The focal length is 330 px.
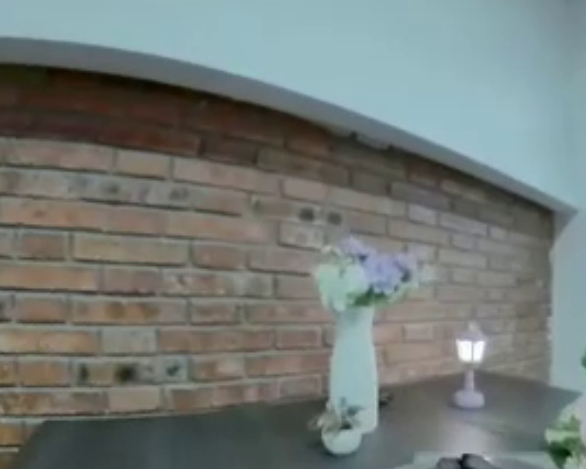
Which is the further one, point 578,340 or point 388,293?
point 578,340

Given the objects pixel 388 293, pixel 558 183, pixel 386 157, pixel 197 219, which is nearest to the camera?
pixel 388 293

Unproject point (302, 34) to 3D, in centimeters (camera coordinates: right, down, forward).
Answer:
(-0.7, -45.0, 75.3)

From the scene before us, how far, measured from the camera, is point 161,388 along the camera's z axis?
69.5 cm

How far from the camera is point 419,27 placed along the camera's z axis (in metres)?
0.872

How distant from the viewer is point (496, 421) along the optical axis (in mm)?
499

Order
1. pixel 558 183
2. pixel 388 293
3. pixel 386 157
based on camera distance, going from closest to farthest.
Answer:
pixel 388 293 → pixel 386 157 → pixel 558 183

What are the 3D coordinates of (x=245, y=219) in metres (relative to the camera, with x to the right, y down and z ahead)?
(-0.106, -0.035, 0.804)

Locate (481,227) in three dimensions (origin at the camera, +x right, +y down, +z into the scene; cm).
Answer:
(62.5, -4.1, 101.9)

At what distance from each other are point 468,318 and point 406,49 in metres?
0.838

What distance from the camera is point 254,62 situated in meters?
0.711

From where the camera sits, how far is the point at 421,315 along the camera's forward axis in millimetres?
899

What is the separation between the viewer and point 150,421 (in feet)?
2.112

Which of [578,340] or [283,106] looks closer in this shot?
[283,106]

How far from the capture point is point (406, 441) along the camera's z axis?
481 mm

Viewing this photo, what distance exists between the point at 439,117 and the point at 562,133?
0.740 m

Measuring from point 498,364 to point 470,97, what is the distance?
928 mm

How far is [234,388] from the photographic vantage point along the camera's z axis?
0.733 m

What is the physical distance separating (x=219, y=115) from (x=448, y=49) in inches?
26.45

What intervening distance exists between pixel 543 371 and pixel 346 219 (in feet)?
3.514

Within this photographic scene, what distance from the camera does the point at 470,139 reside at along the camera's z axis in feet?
2.876

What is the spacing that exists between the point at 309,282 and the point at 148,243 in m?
0.360

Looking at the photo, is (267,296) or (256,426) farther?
(267,296)
